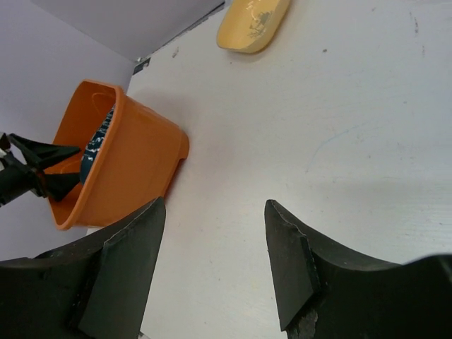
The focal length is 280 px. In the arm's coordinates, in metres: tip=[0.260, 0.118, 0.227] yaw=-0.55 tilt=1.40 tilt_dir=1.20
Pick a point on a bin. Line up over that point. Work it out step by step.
Bin: at (123, 159)
Spot straight below the gripper: (362, 253)
Error right in the picture ≈ -0.308 m
Error up in the picture ≈ 0.170 m
Picture right, in the arm's axes = (cos(yaw), sin(yaw)) = (cos(-0.55), sin(-0.55)) = (0.853, -0.523)
Picture up, in the arm's axes = (-sin(yaw), cos(yaw)) = (0.523, 0.853)
Move = error right * picture right + error up * picture up = -0.308 * (0.853, -0.523) + 0.170 * (0.523, 0.853) = (-0.174, 0.306) m
New position = tip + move = (0.260, 0.118) + (-0.174, 0.306) = (0.086, 0.424) m
Distance to move = sqrt((-0.174)^2 + 0.306^2) = 0.352 m
Lined up before moving (within 0.02 m)? 0.352 >= 0.02, so no
